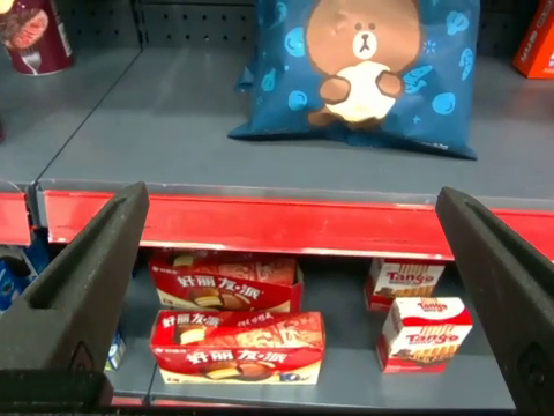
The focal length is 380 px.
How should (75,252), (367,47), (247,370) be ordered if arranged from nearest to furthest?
(75,252), (367,47), (247,370)

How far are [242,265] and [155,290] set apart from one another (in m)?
0.203

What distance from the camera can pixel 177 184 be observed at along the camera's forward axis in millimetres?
280

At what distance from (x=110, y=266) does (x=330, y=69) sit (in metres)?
0.233

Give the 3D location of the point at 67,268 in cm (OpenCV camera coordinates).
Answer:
(-4.7, 1.4, 8.4)

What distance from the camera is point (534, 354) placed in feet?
0.260

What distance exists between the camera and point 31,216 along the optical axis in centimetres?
29.1

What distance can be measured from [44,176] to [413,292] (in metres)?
0.575

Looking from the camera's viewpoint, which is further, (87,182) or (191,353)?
(191,353)

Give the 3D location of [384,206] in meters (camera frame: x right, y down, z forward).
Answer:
(0.078, -0.001, 0.276)

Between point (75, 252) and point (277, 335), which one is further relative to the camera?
point (277, 335)

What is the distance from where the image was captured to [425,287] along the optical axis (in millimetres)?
641

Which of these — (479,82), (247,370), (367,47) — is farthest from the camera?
(247,370)

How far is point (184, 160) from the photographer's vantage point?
0.306 metres

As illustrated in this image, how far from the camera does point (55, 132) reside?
34.2 centimetres

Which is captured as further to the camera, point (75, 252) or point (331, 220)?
point (331, 220)

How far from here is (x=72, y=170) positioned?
0.972ft

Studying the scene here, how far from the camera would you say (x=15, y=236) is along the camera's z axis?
0.291m

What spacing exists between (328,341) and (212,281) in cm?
22.1

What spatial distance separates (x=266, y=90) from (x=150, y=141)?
0.112 m

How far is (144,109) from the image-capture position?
0.377 m

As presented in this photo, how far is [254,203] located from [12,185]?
18.5 cm

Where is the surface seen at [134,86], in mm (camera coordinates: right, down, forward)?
(-161, -137, 420)
